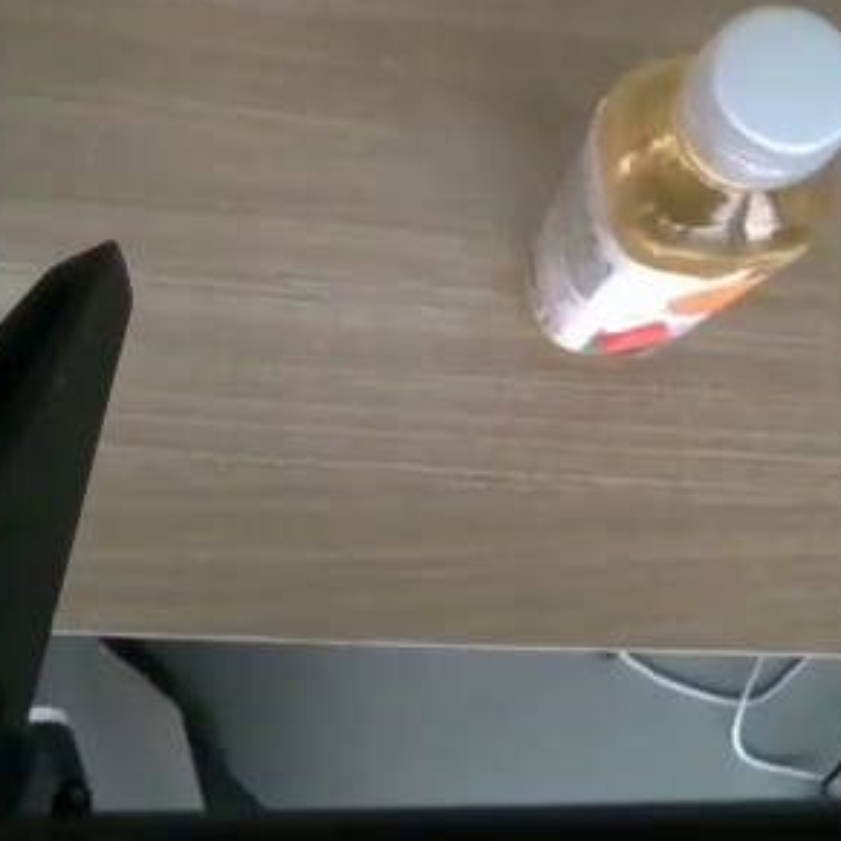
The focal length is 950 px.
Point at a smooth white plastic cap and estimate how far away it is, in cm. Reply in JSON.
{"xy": [773, 99], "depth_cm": 21.1}
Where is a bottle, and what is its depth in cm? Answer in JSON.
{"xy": [689, 209], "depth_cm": 24.1}
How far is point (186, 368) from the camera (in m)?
0.361
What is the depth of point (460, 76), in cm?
40.4
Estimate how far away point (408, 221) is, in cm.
38.6
